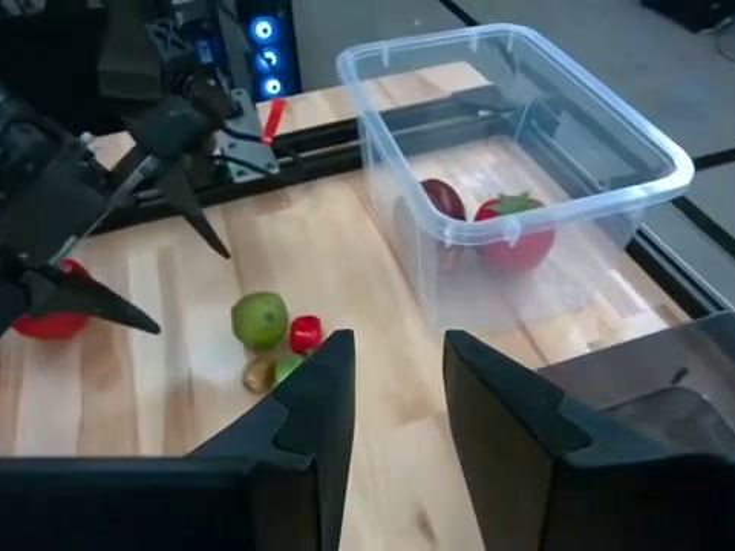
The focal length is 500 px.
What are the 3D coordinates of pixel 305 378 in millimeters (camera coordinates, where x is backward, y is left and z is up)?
(-80, 10, -16)

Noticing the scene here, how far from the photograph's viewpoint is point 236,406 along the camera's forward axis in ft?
1.239

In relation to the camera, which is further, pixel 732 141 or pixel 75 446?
pixel 732 141

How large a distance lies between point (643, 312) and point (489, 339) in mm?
137

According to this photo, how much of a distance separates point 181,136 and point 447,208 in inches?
8.60

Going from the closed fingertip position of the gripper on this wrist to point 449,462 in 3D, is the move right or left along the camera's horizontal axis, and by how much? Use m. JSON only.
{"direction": "right", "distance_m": 0.047}

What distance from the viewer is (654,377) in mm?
354

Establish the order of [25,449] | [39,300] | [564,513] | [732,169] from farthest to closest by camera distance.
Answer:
[732,169], [25,449], [39,300], [564,513]

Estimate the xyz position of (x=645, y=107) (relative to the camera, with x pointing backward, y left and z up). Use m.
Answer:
(-2.206, -1.237, 0.746)

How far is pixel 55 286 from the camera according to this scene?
11.81 inches

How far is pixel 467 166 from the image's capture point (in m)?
0.564

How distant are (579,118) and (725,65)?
2.734 meters

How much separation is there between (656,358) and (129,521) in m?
0.370

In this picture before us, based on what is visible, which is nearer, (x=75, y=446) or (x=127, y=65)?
(x=75, y=446)

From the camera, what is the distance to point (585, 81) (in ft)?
1.275

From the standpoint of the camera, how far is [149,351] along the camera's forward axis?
412mm

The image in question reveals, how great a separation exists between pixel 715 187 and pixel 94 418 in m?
2.125

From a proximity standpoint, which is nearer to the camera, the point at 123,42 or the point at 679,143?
the point at 123,42

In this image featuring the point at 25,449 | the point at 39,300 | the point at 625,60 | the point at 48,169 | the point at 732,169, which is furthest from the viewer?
the point at 625,60

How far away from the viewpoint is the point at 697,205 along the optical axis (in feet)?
5.771

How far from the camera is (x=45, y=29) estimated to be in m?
1.196

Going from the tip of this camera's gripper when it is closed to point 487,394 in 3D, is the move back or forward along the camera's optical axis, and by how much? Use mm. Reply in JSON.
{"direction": "back", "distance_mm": 30}

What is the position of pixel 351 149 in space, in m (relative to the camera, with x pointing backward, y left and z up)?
(-0.565, 0.018, 0.143)

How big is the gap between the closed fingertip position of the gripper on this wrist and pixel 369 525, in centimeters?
25.5

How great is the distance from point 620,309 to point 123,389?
1.361 ft

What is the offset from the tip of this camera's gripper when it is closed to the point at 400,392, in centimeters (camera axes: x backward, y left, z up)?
(-27.3, -1.5, -7.2)

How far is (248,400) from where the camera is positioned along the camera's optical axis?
38.0 cm
